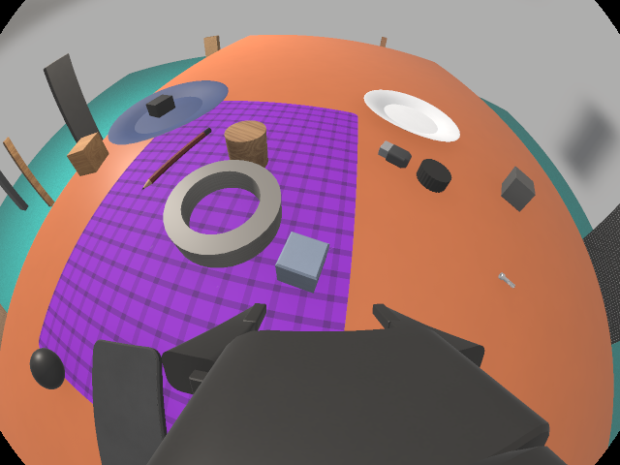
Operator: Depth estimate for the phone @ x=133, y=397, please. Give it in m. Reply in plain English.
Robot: About 0.104 m from the camera.
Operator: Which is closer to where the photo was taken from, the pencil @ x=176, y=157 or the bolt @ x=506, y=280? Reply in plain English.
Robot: The bolt, by the look of it.
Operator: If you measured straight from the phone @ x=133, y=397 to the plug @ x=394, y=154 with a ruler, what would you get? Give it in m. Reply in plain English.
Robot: approx 0.371 m
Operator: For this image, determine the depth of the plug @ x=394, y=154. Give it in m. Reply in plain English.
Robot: It's roughly 0.268 m from the lens.
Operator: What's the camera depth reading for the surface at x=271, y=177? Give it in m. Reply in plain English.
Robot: About 0.212 m.
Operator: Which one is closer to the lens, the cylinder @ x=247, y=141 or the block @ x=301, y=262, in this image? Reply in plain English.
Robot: The block is nearer the lens.
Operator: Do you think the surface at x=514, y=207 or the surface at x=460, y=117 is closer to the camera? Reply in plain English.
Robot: The surface at x=514, y=207 is nearer the lens.
